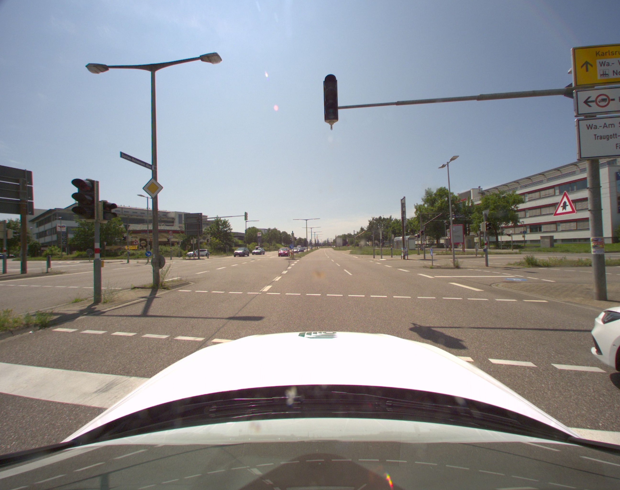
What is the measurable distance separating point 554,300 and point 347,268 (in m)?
10.9

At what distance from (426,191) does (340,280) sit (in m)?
58.6

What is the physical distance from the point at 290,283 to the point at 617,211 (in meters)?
52.4

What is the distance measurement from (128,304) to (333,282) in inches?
271

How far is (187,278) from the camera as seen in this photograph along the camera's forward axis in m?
11.1

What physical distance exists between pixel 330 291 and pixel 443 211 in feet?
189

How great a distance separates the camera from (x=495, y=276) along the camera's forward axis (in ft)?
35.3

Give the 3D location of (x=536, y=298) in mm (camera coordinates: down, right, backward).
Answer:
(1515, 6173, -6441)

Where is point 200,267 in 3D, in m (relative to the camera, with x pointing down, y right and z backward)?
(1.88, -8.91, -18.19)

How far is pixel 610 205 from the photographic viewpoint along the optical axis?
3429 centimetres

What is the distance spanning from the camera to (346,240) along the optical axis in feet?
262

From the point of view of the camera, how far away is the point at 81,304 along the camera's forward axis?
6609mm

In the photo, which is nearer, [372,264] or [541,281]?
[541,281]

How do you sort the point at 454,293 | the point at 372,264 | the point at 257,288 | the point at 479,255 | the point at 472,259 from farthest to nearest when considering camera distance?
the point at 479,255 → the point at 472,259 → the point at 372,264 → the point at 257,288 → the point at 454,293

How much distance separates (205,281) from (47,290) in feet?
18.1

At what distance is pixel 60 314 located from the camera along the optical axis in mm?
5140

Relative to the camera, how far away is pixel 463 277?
35.1 feet

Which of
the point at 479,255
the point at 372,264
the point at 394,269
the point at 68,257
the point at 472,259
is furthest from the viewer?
the point at 68,257

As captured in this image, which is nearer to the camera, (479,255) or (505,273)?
(505,273)

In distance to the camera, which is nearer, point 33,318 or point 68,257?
point 33,318

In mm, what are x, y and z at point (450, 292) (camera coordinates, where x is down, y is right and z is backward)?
(1559, 4403, -7528)

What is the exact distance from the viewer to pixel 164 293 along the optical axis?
8021mm

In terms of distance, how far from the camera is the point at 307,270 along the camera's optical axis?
1522cm
